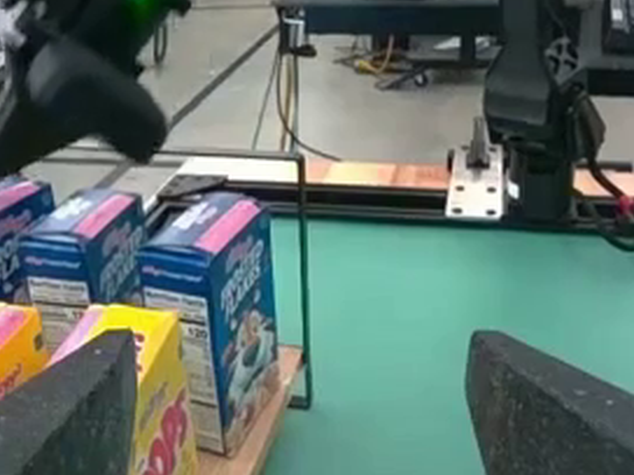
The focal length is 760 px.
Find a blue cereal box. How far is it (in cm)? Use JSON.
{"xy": [206, 259], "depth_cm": 35.7}
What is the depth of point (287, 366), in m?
0.475
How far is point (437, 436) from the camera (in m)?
0.470
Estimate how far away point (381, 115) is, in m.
3.699
